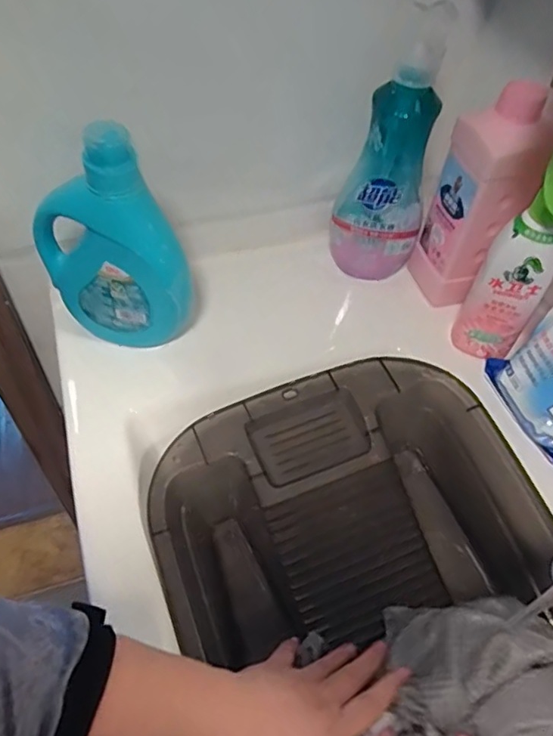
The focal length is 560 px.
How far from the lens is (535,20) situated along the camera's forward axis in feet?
1.97

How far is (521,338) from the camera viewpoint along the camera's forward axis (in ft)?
2.02

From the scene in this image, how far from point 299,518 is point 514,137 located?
1.343ft

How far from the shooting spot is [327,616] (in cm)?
51.3

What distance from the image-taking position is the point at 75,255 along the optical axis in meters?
0.57

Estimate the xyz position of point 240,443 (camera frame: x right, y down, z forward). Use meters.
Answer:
(-0.040, 0.084, 0.619)

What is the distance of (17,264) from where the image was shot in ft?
2.07

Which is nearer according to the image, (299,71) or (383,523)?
(383,523)

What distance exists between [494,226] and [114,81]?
1.402 ft

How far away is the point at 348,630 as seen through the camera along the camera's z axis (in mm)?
511

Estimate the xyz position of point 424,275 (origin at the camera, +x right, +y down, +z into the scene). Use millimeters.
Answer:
(179, -113, 694)

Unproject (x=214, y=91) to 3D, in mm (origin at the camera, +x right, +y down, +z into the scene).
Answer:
(-68, -301, 614)

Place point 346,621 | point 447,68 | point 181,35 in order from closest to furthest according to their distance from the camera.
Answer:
point 346,621
point 181,35
point 447,68

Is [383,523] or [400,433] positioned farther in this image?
[400,433]

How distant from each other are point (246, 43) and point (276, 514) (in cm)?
47.5

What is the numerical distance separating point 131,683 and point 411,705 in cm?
21.2

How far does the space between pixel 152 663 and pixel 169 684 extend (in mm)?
16

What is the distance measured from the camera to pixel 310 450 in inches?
21.90

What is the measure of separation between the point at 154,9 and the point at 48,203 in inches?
8.62

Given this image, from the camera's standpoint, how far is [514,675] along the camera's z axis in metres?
0.40

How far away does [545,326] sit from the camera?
565 mm

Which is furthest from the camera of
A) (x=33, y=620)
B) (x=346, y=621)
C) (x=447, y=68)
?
(x=447, y=68)
